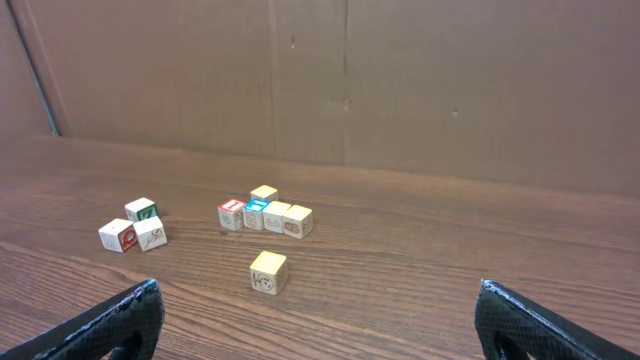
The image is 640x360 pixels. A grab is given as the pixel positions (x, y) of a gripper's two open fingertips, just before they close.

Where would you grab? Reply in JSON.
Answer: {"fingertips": [[245, 283], [290, 287]]}

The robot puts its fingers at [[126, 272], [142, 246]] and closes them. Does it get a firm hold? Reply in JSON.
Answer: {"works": false, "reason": "finger_hits_object"}

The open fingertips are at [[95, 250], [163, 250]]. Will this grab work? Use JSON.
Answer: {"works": false, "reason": "slips"}

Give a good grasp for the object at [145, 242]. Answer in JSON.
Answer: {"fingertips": [[100, 243], [170, 238]]}

